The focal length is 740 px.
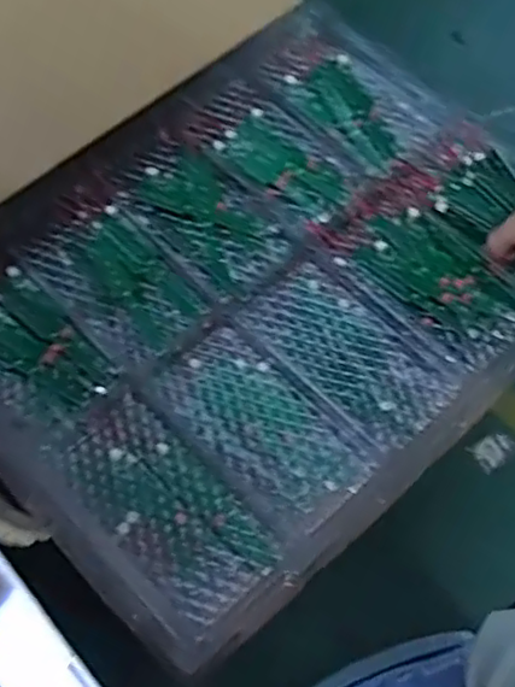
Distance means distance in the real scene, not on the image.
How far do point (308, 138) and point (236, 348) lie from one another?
0.247 metres

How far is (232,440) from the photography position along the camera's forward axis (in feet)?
1.987

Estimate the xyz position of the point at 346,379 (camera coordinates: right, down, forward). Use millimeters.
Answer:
(76, 32, 636)

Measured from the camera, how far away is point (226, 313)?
0.663m

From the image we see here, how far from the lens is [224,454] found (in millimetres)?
599

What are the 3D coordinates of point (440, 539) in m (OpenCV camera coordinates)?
(0.294, 0.317, 1.170)

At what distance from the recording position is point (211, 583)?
1.777 feet

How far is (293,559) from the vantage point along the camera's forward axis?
55.4cm

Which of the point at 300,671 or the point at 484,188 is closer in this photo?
the point at 484,188

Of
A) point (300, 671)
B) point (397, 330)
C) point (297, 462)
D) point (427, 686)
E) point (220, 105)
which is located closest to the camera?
point (427, 686)

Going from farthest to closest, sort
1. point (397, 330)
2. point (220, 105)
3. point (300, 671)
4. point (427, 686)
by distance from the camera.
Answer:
point (300, 671) > point (220, 105) > point (397, 330) > point (427, 686)

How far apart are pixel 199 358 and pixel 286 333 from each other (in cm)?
8.1

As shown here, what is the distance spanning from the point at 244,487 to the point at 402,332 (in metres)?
0.200

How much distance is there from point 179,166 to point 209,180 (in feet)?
0.106

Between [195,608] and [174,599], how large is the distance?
1.8cm

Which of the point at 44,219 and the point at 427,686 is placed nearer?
the point at 427,686

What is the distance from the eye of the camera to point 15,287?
0.651m

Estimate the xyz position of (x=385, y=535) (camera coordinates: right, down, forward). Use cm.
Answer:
(20.7, 31.4, 117.8)

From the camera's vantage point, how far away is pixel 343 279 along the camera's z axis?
2.239 ft

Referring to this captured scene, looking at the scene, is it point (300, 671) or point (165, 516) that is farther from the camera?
point (300, 671)

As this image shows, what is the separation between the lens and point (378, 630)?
1.118 meters

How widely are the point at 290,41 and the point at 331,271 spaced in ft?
0.926

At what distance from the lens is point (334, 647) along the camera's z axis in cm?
109.9
